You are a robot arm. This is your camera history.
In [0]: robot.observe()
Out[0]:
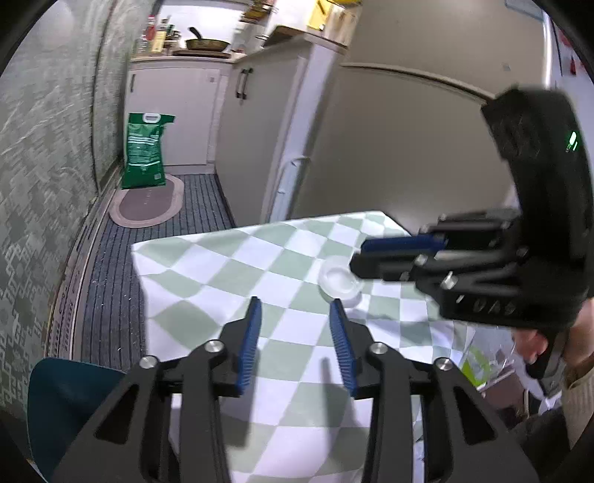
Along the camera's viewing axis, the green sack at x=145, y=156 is 95.1 cm out.
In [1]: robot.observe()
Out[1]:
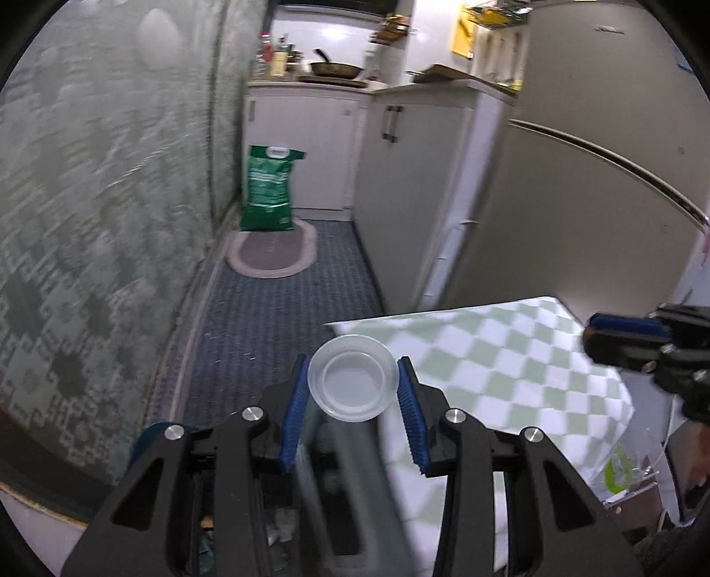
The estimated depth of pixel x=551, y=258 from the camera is 32.7 cm.
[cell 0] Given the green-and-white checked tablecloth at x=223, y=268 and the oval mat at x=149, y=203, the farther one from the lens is the oval mat.
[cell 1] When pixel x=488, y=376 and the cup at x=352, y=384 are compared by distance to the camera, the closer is the cup at x=352, y=384.
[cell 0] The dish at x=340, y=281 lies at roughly 19.0 cm from the camera.
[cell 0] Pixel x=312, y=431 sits 8.5 cm from the camera.
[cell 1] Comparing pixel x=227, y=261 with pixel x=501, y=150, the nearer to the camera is pixel x=501, y=150.
